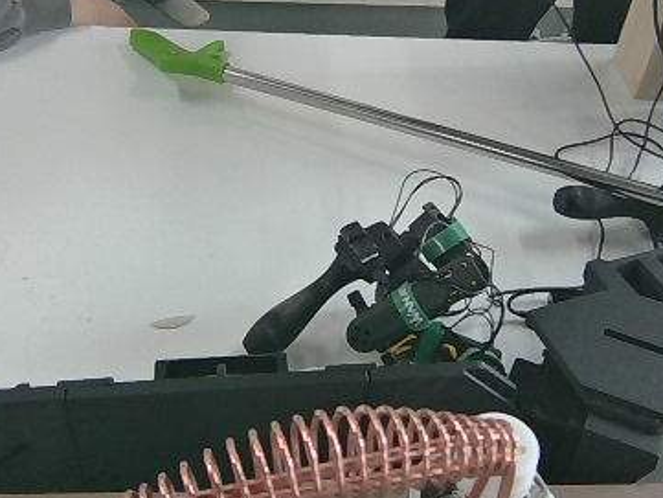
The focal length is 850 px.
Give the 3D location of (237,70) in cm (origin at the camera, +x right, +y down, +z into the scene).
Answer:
(-10.5, -20.0, 95.1)

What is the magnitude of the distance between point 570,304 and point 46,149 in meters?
0.562

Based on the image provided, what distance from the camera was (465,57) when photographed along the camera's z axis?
1.071 meters

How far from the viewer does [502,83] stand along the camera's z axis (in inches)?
40.86

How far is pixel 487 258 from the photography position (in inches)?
32.62

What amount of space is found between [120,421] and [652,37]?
0.760 m

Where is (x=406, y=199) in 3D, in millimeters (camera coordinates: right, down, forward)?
(78, -51, 880)

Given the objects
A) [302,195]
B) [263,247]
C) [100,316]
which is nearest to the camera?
[100,316]

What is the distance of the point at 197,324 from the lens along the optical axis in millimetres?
751

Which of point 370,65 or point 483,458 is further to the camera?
point 370,65

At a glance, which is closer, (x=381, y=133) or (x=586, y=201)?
(x=586, y=201)

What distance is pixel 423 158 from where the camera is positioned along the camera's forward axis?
36.43 inches

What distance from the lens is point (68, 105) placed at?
95.0cm

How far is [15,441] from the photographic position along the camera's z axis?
537 mm

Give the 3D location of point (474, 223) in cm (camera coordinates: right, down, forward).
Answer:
(14.5, -2.6, 86.2)

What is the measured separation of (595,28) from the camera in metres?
1.448

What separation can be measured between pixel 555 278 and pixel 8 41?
27.00 inches

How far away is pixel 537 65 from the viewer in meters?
1.073

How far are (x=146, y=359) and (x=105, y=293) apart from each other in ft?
0.276

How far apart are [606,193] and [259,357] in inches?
16.01

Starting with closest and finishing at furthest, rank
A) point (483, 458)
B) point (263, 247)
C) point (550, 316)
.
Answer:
1. point (483, 458)
2. point (550, 316)
3. point (263, 247)

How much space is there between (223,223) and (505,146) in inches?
11.74

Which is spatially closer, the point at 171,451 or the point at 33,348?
the point at 171,451
